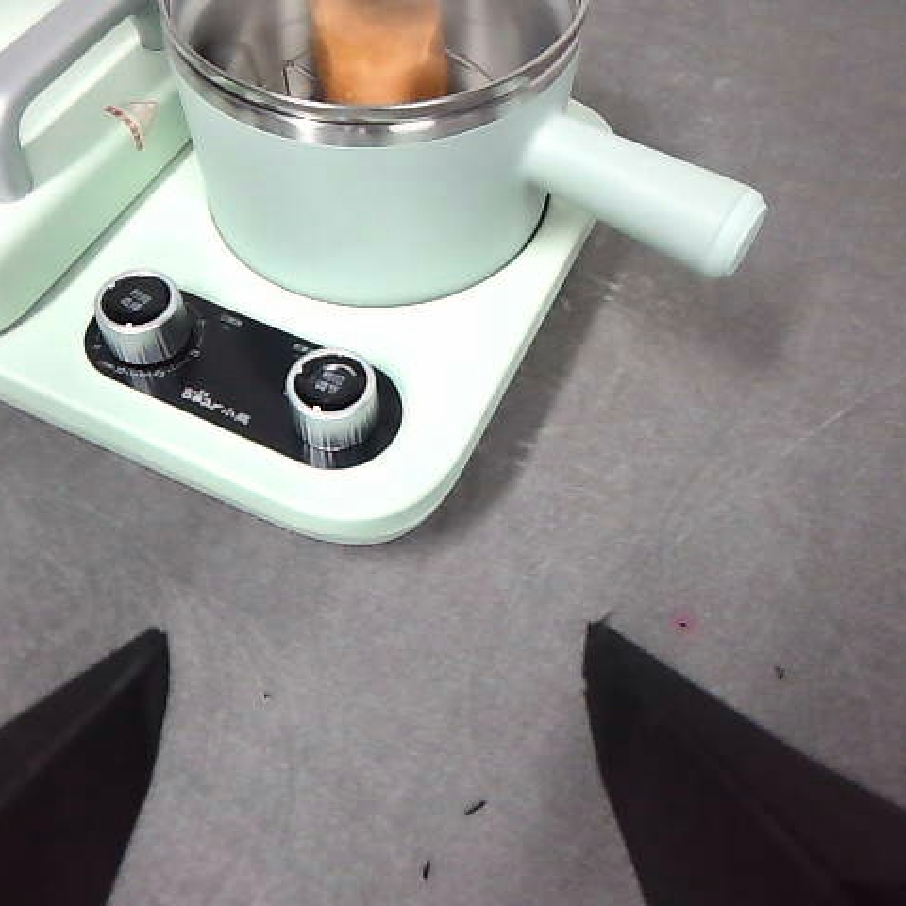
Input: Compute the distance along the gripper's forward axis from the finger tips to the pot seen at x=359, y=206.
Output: 21.0cm
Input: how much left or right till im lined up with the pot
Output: 0.5cm left
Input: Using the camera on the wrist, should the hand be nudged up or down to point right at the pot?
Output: up
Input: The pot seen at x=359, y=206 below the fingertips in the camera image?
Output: no
